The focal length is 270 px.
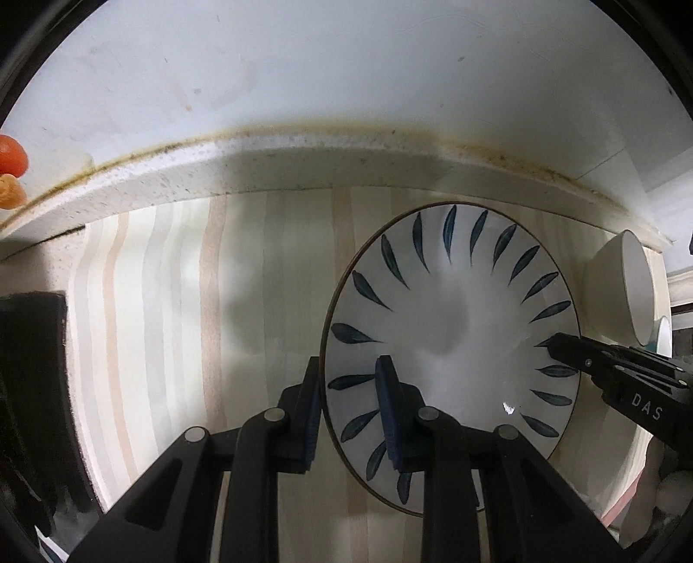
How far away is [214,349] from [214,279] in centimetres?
4.5

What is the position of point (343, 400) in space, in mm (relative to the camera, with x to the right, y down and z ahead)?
(-4, 51, 121)

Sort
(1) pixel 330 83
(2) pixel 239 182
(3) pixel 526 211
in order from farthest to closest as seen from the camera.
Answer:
1. (3) pixel 526 211
2. (2) pixel 239 182
3. (1) pixel 330 83

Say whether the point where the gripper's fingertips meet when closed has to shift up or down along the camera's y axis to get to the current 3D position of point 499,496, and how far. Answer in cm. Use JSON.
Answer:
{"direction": "down", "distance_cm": 1.9}

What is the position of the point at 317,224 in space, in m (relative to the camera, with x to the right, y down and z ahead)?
(-0.023, -0.046, 0.172)

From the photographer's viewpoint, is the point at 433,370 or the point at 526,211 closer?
the point at 433,370

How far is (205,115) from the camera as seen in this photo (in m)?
0.139

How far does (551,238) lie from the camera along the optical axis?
0.690 ft

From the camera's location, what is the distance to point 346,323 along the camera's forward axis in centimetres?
12.9

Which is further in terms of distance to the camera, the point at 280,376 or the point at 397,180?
the point at 397,180

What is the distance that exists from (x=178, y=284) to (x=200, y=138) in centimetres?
11.1

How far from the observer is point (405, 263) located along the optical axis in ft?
0.471

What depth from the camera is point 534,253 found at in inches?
5.83

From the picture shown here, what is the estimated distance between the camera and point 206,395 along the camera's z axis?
14.5cm

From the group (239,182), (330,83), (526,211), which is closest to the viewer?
(330,83)

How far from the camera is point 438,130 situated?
0.573ft

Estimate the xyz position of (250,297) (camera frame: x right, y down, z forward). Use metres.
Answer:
(-0.063, 0.002, 0.159)

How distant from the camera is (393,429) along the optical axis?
0.247ft

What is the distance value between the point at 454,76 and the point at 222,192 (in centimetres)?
18.7

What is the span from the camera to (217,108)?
13.6cm

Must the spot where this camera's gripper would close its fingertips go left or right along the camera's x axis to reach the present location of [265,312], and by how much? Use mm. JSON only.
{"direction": "left", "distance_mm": 53}

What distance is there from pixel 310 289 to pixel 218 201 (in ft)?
0.303

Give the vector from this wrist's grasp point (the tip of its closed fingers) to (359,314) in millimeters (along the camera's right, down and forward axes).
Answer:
(4, -25, 3)

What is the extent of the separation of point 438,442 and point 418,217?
4.43 inches

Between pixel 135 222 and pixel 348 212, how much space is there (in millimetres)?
167

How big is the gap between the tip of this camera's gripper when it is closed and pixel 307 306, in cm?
5.1
